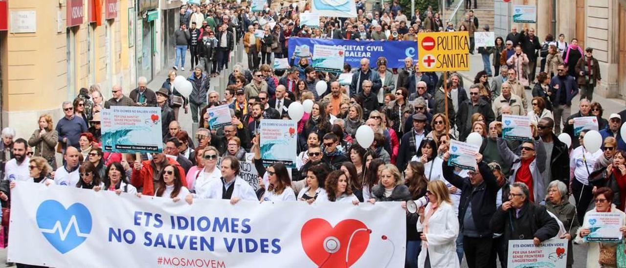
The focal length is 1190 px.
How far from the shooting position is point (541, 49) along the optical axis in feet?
112

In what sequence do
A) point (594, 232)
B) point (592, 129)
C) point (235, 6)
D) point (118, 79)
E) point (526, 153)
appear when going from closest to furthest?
point (594, 232)
point (526, 153)
point (592, 129)
point (118, 79)
point (235, 6)

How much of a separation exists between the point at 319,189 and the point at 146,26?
25431 millimetres

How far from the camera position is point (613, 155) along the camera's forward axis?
13094 mm

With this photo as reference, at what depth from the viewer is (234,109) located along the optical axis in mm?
18047

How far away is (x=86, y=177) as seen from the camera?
11367 mm

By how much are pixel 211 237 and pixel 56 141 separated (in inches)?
208

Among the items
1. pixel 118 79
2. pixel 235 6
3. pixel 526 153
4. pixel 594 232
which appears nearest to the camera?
pixel 594 232

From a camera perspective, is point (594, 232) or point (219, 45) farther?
point (219, 45)

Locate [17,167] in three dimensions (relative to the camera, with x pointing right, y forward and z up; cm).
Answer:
(-312, 1257, -35)

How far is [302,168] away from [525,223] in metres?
3.46

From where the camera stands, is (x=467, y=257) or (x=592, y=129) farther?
(x=592, y=129)

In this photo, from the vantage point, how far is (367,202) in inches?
419

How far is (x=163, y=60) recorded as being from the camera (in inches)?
1560

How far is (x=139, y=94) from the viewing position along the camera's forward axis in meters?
20.0

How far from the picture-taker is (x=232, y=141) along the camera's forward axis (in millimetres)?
13570

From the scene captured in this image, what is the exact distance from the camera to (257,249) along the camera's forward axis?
10.8 m

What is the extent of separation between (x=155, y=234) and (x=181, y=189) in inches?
19.8

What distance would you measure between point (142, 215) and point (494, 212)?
3.24 meters

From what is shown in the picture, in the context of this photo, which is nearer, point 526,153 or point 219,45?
point 526,153

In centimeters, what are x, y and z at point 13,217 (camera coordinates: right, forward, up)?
(-282, 1123, -79)

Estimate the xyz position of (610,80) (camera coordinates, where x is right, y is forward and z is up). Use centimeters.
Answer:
(746, 2986, 135)

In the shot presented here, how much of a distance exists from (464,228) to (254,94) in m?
9.57
